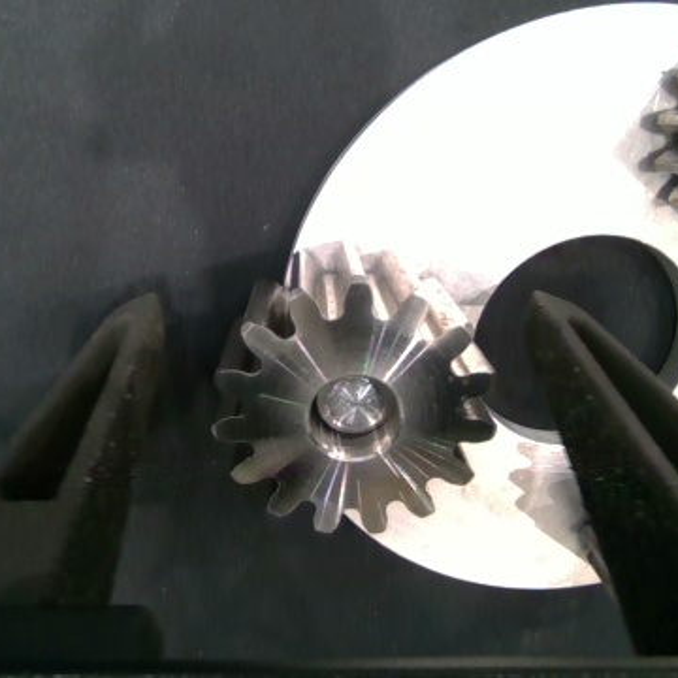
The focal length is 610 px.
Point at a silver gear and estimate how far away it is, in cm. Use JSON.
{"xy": [356, 420], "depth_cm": 11.0}
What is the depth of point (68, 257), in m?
0.137
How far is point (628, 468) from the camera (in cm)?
8.7
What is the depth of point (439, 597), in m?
0.170
